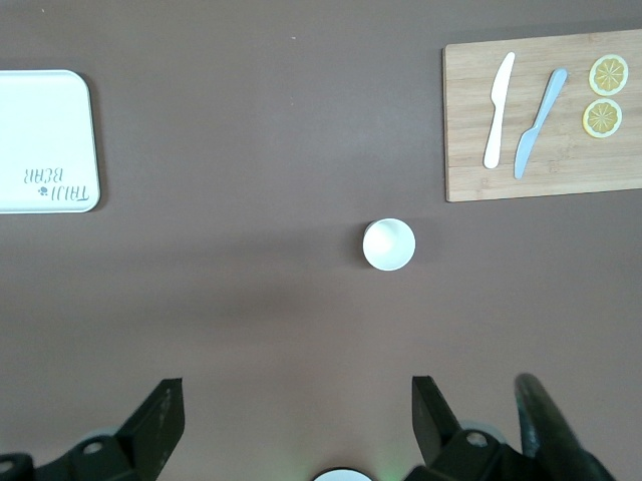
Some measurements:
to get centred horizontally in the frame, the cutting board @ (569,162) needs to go left.
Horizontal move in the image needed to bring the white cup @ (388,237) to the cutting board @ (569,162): right.
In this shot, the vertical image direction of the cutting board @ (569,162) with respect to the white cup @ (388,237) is up.
